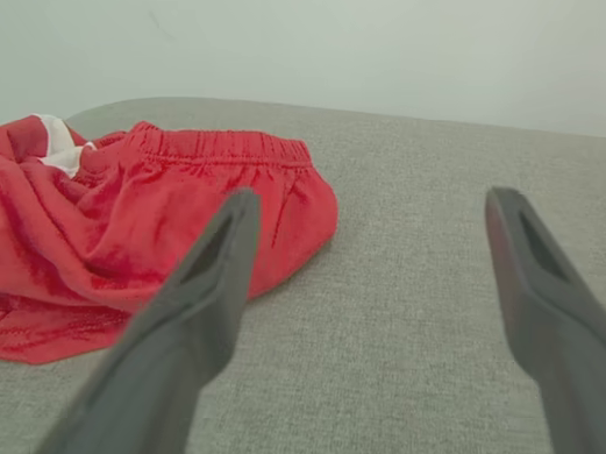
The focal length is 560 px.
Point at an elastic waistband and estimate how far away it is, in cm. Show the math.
Pixel: (207, 147)
Opposite edges: (124, 139), (308, 153)
Size in pixels = √((308 - 124)² + (153 - 139)²) = 185 px
Actual size ≈ 9.3 cm
Distance = focal length × actual size / size in pixels = 560 × 9.3 / 185 = 28.2 cm
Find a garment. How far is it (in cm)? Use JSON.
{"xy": [57, 220], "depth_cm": 24.6}
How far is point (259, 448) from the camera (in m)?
0.211
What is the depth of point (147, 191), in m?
0.255
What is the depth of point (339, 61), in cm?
62.6
